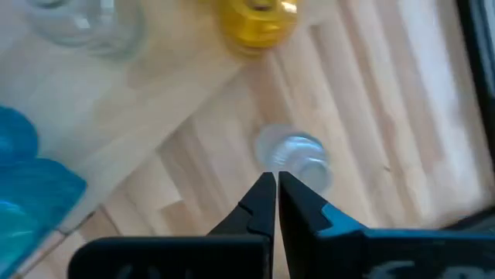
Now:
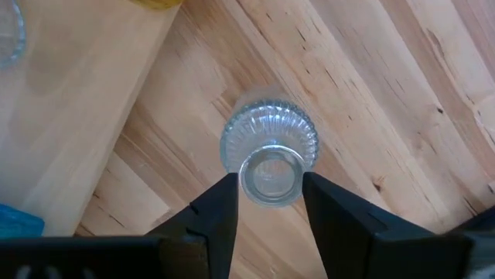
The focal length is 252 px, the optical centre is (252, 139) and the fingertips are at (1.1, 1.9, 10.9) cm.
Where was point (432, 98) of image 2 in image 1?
[385, 161]
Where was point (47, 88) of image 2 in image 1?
[138, 84]
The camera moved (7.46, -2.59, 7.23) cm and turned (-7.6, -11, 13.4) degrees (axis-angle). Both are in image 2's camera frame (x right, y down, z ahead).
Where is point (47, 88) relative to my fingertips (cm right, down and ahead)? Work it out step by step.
Same point in image 1: (138, 84)
Lens distortion: small
Without the rotation = (138, 84) rotated by (7.6, 11, -13.4) degrees = (177, 75)
Disparity in x = 177 − 47 = 130 px
Pixels from centre = 177 − 252 = -75 px
Depth = (focal length × move right − pixels from centre × move ahead) ÷ disparity = (252 × 7.46 − (-75) × 7.23) ÷ 130 = (1879.92 − (-542.25)) ÷ 130 = 2422.17 ÷ 130 = 18.6 cm
Right of the camera ≈ -15.3 cm
Down from the camera ≈ -3.8 cm
From the fingertips = (right, down, depth) − fingertips = (-15.3, -3.8, 18.6) − (1.1, 1.9, 10.9) = (-16.4, -5.7, 7.7) cm
Between the fingers? no
